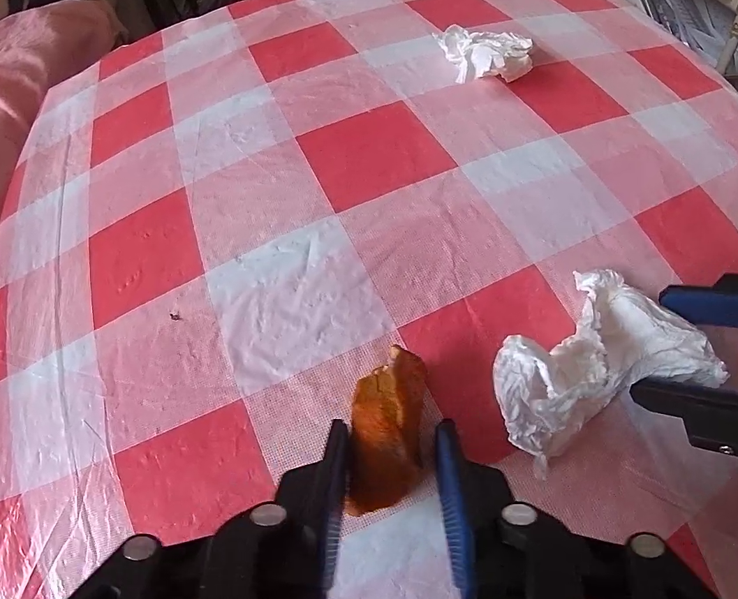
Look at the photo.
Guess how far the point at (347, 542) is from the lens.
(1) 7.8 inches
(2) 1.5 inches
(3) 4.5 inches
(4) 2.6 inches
3
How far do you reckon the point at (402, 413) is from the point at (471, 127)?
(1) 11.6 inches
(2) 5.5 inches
2
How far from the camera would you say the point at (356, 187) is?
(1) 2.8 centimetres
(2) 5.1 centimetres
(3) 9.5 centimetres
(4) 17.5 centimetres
4
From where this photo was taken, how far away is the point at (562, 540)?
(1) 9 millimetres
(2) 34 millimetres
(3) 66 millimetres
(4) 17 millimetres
3
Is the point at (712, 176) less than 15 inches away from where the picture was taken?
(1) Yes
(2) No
1
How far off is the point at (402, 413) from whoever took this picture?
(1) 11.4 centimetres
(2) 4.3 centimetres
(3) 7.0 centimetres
1
